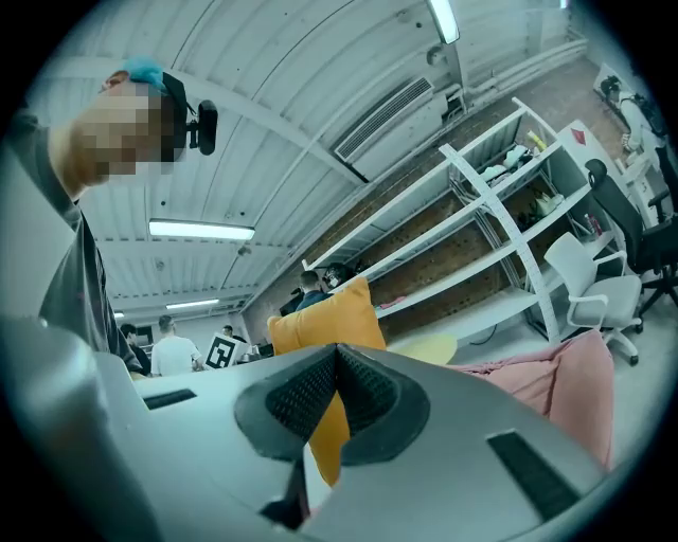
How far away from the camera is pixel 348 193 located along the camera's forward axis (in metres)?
2.518

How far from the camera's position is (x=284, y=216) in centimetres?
243.9

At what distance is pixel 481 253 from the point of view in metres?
1.401

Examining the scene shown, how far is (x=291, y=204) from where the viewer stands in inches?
89.39

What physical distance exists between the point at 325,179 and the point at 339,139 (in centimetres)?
60.4

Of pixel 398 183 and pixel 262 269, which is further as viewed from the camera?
pixel 262 269

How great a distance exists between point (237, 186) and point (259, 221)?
0.764 meters

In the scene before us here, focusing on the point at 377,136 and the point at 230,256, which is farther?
the point at 230,256

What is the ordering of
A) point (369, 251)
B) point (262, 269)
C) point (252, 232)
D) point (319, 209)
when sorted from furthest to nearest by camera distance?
point (262, 269) → point (319, 209) → point (369, 251) → point (252, 232)

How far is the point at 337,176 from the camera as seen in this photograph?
208.9 centimetres

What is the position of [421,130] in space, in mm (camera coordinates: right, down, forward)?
(952, -1608, 1417)

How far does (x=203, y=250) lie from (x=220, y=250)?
0.279m

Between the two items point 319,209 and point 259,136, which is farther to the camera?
point 319,209

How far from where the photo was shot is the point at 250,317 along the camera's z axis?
183.25 inches

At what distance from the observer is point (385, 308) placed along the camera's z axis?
1.490 metres

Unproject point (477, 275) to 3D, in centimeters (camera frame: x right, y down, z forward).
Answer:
(149.2, 9.5, 142.4)

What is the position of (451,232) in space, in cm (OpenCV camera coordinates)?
(123.5, -38.5, 153.7)

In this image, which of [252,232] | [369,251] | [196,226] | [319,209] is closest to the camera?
[196,226]

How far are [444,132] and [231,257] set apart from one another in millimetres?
3936

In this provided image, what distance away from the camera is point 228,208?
173.8cm

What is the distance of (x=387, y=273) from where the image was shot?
6.768 ft

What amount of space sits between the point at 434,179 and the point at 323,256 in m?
1.413

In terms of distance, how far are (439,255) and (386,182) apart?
1.219 metres
